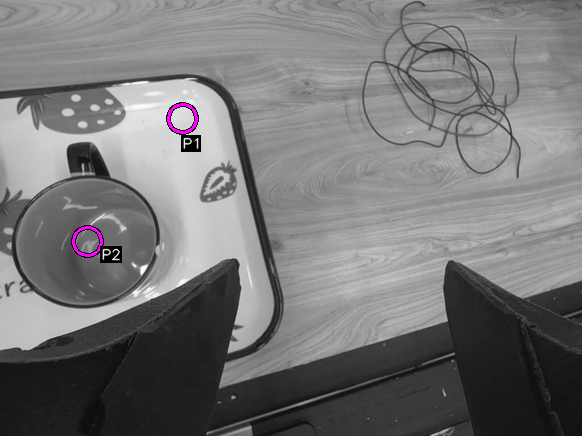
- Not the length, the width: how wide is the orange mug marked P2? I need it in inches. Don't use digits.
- Four inches.
